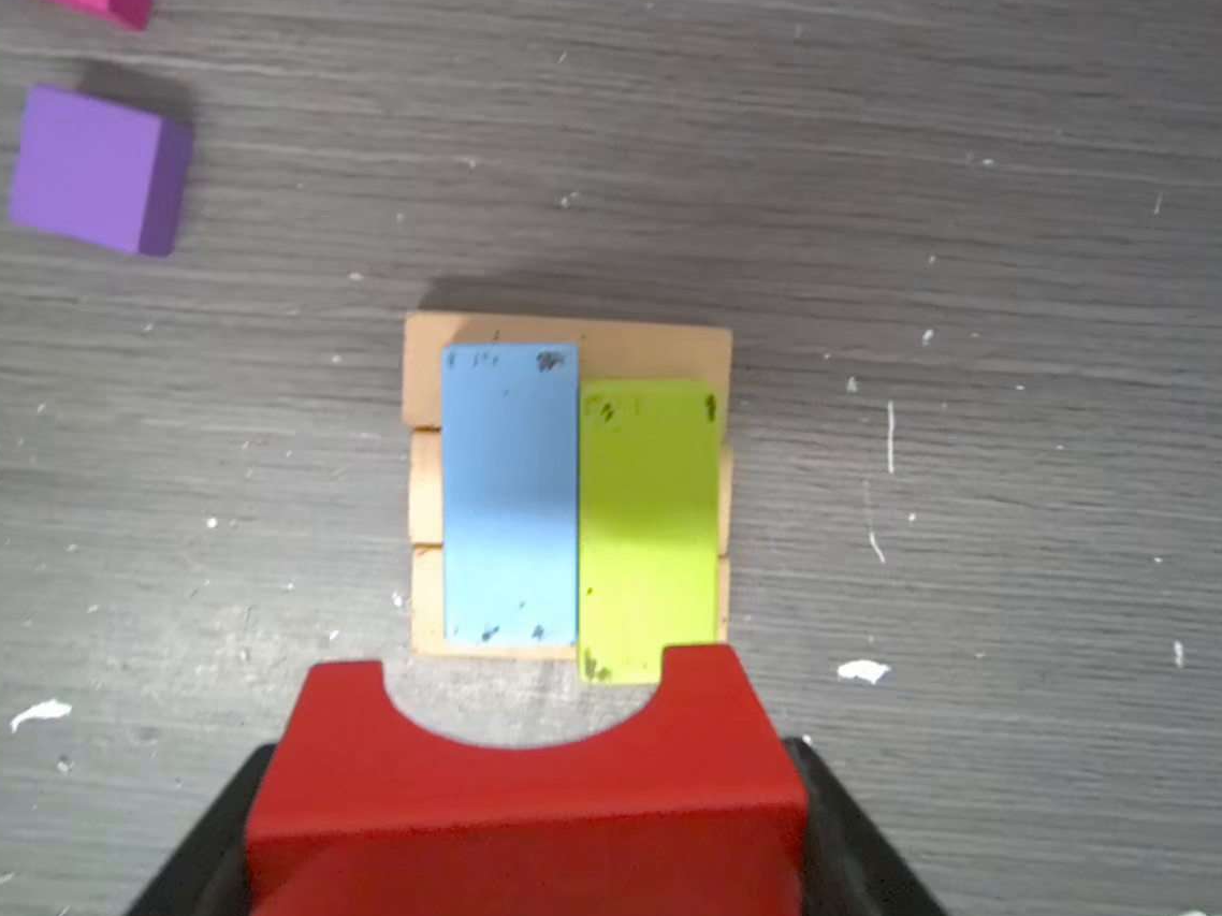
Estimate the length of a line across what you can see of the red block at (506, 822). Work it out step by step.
Real size ~ 6.0 cm
Edges: (247, 822), (805, 822)
Apparent size = 805 - 247 = 558 px
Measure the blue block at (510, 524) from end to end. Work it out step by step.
Real size ~ 6.0 cm
Edges: (510, 344), (510, 645)
Apparent size = 645 - 344 = 301 px
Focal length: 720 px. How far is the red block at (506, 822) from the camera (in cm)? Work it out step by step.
Depth = focal length * real size / apparent size = 720 * 6.0 / 558 = 7.7 cm
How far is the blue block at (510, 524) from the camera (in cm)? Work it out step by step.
Depth = focal length * real size / apparent size = 720 * 6.0 / 301 = 14.4 cm
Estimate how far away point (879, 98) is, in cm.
17.3
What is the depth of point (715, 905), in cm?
7.9
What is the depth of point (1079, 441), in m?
0.181
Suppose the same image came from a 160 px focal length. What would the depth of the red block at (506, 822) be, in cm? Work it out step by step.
Depth = focal length * real size / apparent size = 160 * 6.0 / 558 = 1.7 cm
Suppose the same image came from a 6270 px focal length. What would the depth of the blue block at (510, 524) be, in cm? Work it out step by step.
Depth = focal length * real size / apparent size = 6270 * 6.0 / 301 = 125.0 cm
